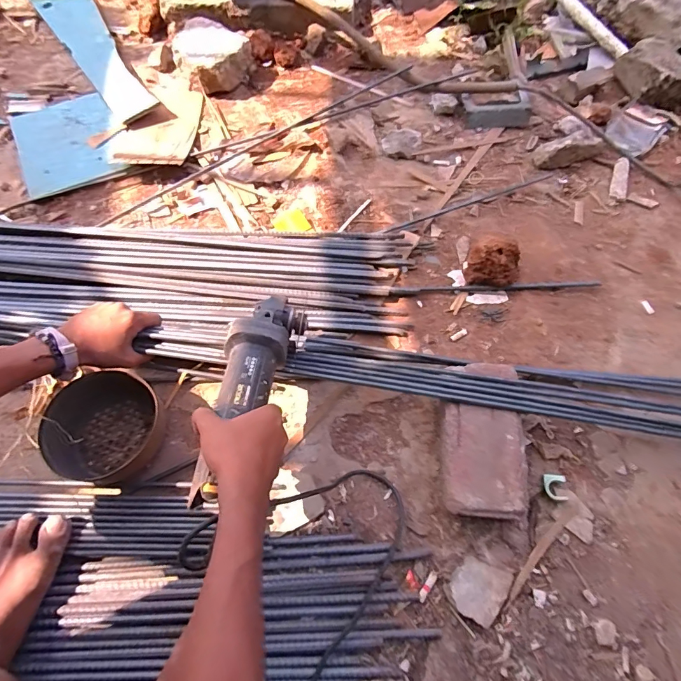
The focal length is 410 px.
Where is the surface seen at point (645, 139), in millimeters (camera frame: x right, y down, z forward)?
(568, -375, 758)

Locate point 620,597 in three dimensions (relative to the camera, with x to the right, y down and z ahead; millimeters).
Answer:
(334, 307, 485)

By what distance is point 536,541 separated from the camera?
51.7 cm

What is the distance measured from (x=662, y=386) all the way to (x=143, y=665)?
2.424 ft

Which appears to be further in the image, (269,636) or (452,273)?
(452,273)

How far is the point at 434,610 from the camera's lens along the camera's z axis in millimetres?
492

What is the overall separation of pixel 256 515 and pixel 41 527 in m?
0.33

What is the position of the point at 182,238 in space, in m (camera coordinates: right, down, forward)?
(-0.261, -0.168, 0.675)

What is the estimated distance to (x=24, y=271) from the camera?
25.60 inches

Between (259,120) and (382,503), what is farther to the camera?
(259,120)

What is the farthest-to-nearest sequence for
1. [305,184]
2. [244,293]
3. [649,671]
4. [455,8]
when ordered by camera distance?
[455,8], [305,184], [244,293], [649,671]

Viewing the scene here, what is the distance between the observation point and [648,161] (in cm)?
74.4

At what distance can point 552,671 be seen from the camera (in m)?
0.47

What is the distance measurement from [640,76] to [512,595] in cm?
92.1

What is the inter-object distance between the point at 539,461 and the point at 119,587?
561 millimetres

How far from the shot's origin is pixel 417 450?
0.57 m

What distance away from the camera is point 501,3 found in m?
0.83

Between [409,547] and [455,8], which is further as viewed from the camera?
[455,8]

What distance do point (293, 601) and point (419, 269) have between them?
50.9cm

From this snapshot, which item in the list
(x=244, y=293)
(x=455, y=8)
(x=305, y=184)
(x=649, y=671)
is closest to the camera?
(x=649, y=671)

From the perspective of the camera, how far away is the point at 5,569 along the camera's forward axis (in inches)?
18.20

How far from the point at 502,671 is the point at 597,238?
64.5 cm

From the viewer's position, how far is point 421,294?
2.174 feet
